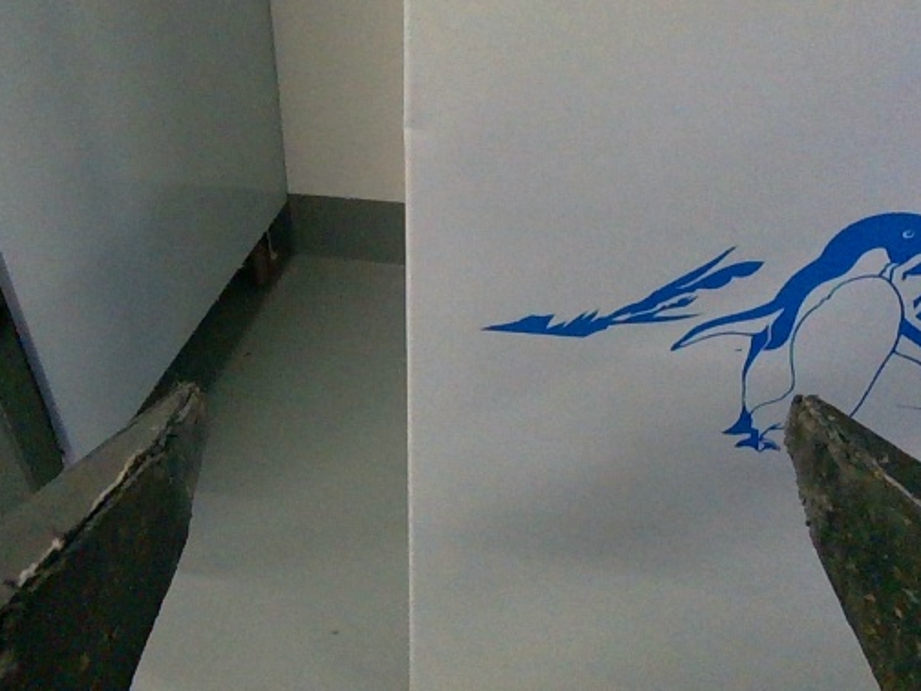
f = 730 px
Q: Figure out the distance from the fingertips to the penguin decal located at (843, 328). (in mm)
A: 257
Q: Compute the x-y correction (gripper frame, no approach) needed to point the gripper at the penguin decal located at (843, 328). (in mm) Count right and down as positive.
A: (163, 105)
